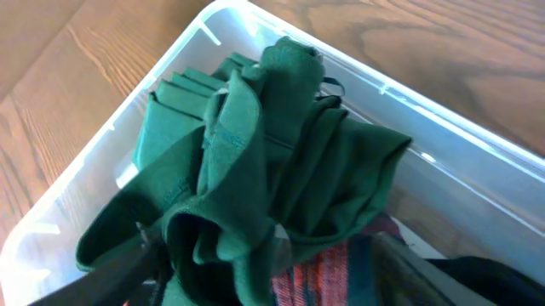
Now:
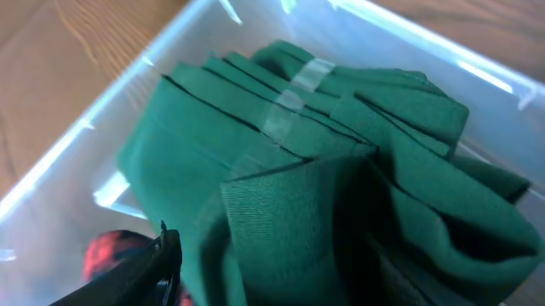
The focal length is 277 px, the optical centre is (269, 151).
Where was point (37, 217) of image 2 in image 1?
[74, 199]
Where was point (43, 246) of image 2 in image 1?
[78, 224]
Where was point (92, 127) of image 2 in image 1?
[113, 128]
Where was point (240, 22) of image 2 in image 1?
[220, 44]
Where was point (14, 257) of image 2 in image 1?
[59, 231]
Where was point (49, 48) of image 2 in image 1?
[69, 70]
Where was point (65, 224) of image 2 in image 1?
[94, 206]
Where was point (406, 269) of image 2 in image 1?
on the gripper
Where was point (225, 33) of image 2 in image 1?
[208, 53]
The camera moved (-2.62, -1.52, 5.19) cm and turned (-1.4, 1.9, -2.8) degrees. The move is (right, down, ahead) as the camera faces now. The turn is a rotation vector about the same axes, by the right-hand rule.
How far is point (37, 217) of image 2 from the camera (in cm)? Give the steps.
In image 1: (74, 199)
Lens distortion: small
Without the rotation = (74, 199) rotated by (1.4, -1.9, 2.8) degrees = (59, 183)
Parallax in y = 183 - 217 = -34 px
Pixels from centre = 183 - 151 = 32 px
Depth = (focal length * move down - pixels from centre * move ahead) / parallax = (277 * (-1.52) - 32 * 5.19) / (-34) = (-421.04 - 166.08) / (-34) = -587.12 / (-34) = 17.3 cm
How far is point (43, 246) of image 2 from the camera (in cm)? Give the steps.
In image 1: (78, 224)
Lens distortion: small
Without the rotation = (78, 224) rotated by (1.4, -1.9, 2.8) degrees = (62, 209)
Parallax in y = 209 - 246 = -37 px
Pixels from centre = 209 - 151 = 58 px
Depth = (focal length * move down - pixels from centre * move ahead) / parallax = (277 * (-1.52) - 58 * 5.19) / (-37) = (-421.04 - 301.02) / (-37) = -722.06 / (-37) = 19.5 cm
